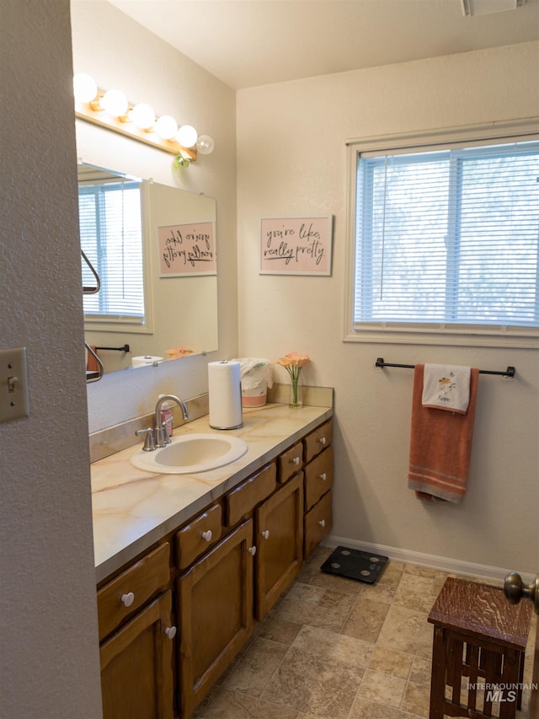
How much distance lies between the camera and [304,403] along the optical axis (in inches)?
111

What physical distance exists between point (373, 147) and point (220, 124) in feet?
2.55

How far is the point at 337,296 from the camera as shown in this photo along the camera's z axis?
2.70 meters

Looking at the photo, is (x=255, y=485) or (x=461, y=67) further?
(x=461, y=67)

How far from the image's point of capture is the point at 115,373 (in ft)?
6.60

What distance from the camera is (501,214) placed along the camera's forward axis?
2.39 m

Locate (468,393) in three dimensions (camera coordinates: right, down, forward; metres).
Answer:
(0.92, 0.16, 2.41)

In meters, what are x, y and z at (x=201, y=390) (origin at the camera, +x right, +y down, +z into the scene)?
(-0.34, 0.15, 2.60)

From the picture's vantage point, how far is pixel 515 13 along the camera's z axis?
78.6 inches

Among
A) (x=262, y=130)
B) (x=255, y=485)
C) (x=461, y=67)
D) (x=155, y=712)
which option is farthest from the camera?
(x=262, y=130)

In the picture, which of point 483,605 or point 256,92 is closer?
point 483,605

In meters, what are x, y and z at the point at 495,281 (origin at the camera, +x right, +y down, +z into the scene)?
(1.05, -0.36, 2.43)

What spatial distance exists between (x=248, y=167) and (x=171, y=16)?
0.88 meters

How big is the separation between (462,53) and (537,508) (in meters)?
2.09

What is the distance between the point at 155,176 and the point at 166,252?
0.31m

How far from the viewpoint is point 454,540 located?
261cm

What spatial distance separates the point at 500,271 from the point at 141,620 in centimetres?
207

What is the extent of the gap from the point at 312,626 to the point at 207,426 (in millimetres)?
960

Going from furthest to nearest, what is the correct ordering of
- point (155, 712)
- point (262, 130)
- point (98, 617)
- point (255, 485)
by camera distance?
point (262, 130)
point (255, 485)
point (155, 712)
point (98, 617)

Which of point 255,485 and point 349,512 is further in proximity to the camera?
point 349,512

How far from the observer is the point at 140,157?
2088mm

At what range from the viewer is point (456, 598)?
1715mm

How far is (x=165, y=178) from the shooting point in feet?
7.39
